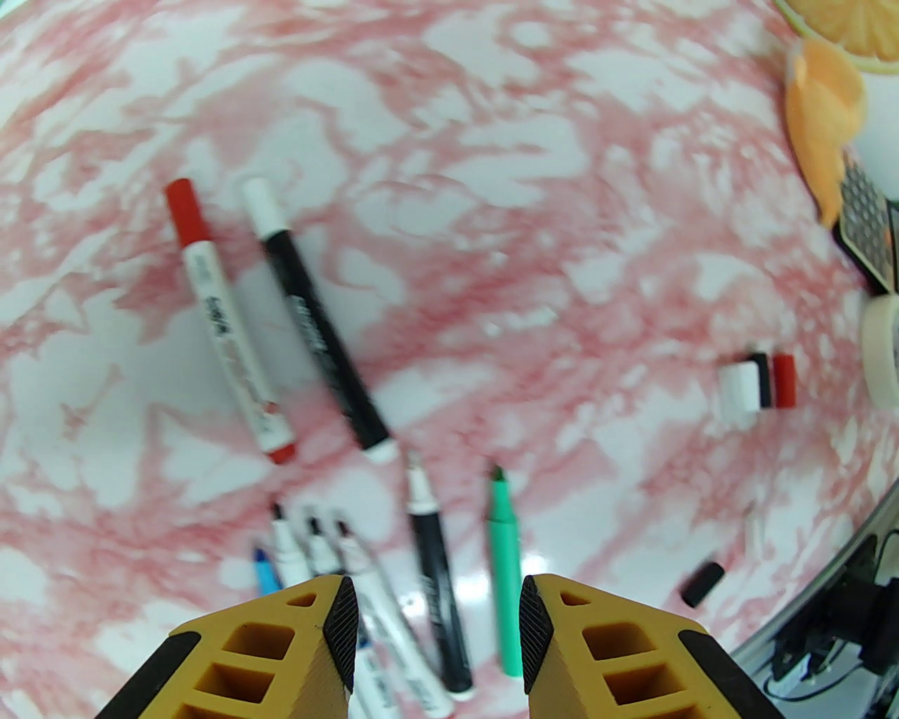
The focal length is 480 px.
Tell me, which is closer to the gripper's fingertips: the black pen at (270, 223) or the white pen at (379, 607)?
white pen
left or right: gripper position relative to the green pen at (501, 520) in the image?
left
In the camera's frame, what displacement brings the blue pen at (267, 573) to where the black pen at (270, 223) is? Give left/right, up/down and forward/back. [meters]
right by 0.002, up by 0.159, forward by 0.010
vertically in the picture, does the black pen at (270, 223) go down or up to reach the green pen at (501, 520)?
down
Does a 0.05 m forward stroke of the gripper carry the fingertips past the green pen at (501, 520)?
no
